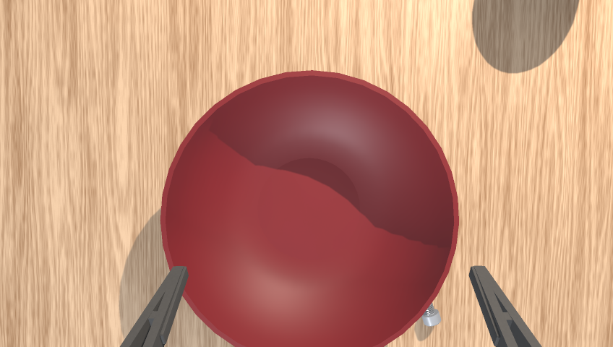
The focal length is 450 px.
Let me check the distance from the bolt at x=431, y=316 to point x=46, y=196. approx. 282 mm
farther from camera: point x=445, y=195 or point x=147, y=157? point x=147, y=157
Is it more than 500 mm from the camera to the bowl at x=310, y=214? nope
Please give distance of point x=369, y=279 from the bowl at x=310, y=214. approx. 60 mm
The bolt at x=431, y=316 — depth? approx. 316 mm
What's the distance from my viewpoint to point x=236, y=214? approx. 314 mm
